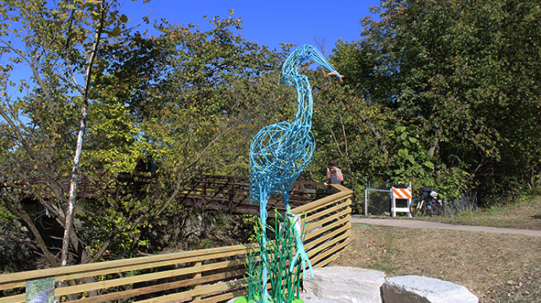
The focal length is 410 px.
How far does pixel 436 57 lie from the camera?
1542 cm

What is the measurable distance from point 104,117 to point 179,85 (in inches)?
179

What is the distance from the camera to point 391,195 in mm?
13023

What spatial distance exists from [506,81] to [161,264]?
1401 centimetres

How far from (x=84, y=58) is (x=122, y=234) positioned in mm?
3302

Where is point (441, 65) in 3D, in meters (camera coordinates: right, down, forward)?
(6.39, -3.22, 15.23)

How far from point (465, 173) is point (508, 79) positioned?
3579mm

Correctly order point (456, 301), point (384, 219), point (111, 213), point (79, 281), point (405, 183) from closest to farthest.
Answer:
point (456, 301), point (111, 213), point (79, 281), point (384, 219), point (405, 183)

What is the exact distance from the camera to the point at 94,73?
9.09 metres

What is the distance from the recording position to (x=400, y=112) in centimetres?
1586

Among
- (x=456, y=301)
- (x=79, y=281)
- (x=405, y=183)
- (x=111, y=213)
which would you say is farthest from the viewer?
(x=405, y=183)

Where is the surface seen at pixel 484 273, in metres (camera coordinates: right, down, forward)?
(3.22, 1.84, 6.14)

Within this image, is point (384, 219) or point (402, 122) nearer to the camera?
point (384, 219)

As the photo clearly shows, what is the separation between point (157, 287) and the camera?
204 inches

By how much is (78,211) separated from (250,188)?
456 cm

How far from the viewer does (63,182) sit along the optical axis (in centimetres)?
742

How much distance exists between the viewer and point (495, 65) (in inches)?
567

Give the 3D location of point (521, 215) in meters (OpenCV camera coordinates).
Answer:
(7.13, 1.81, 11.59)

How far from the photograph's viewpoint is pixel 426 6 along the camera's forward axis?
15125mm

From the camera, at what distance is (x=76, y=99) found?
746 centimetres

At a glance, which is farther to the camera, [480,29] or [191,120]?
[480,29]

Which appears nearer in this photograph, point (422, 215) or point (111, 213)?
point (111, 213)

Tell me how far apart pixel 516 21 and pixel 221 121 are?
12.1m
